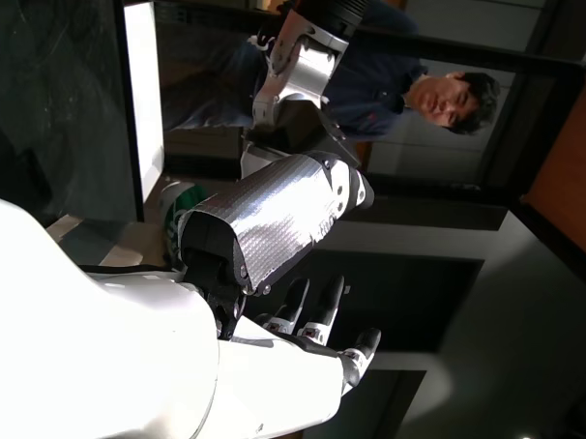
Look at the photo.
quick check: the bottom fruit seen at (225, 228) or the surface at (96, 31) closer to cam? I don't see any bottom fruit in this image.
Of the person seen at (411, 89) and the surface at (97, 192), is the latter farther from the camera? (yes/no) no
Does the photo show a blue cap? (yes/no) no
